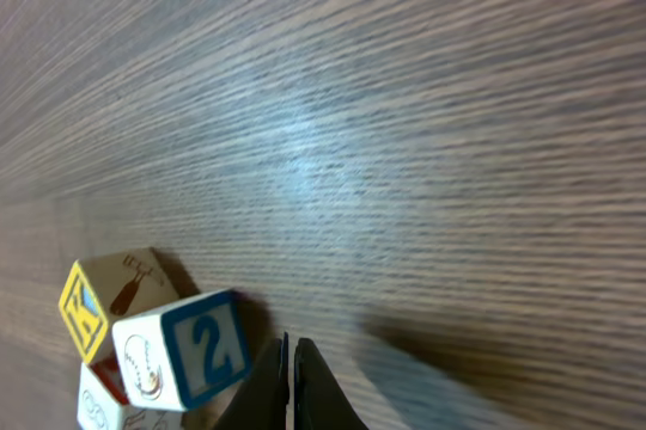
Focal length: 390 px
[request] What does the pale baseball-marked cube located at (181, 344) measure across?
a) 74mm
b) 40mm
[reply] b)
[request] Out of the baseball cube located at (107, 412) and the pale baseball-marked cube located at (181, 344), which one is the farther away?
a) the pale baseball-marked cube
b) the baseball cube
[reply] b)
